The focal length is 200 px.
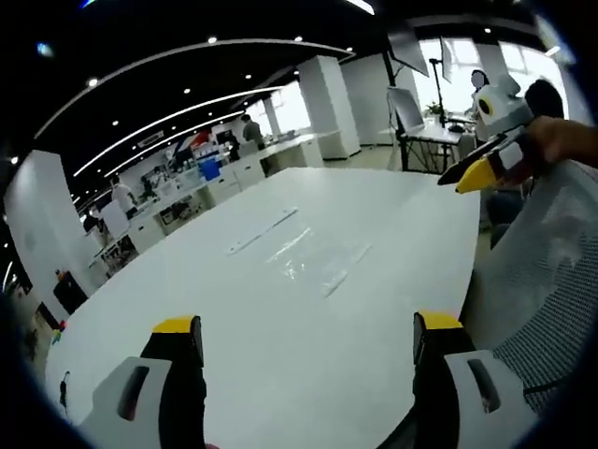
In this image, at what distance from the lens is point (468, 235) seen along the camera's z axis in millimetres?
356

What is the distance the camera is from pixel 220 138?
15.167 feet

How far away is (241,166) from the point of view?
8.370 ft

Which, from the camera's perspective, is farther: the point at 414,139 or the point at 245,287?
the point at 414,139

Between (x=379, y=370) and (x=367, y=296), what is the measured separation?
0.469 ft

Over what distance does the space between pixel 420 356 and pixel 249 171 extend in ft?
9.24

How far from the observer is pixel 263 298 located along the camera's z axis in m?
0.40

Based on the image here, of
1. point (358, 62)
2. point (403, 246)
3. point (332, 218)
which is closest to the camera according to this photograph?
point (403, 246)

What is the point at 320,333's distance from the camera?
0.961ft

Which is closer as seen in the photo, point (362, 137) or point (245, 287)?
point (245, 287)

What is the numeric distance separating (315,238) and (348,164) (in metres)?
3.70

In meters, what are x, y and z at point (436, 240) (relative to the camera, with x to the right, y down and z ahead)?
(0.305, 0.036, 0.385)

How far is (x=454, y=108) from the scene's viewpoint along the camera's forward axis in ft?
8.19

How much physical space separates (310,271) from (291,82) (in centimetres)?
611.2

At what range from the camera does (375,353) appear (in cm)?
23.5

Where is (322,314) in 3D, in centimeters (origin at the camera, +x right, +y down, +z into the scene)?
(3.2, 15.8, 32.5)

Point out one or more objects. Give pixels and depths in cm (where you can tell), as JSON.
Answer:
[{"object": "clear bag", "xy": [318, 263]}, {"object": "thin pale strip", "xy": [263, 230], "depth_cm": 66.4}, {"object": "white tabletop", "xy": [187, 281], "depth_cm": 52.4}]

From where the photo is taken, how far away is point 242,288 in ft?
1.44
